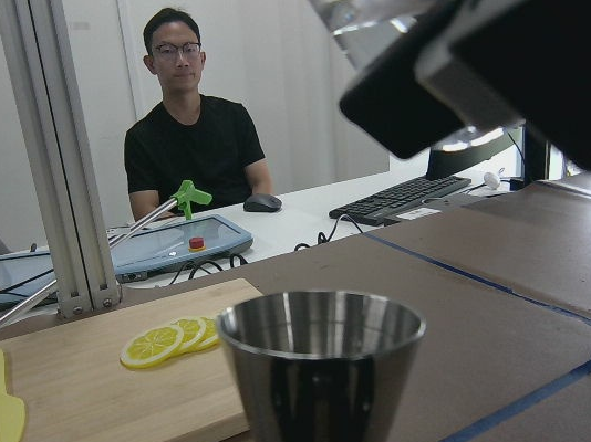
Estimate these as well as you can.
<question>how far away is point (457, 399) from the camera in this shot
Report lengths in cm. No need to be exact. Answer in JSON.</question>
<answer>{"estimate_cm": 40}</answer>
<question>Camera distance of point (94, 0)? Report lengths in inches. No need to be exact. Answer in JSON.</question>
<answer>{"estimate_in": 89}</answer>
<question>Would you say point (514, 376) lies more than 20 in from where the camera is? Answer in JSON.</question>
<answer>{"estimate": false}</answer>
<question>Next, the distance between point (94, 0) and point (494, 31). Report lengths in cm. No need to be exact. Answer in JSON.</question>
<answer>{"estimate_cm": 255}</answer>
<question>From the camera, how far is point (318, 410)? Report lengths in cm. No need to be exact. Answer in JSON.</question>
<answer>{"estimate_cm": 11}</answer>
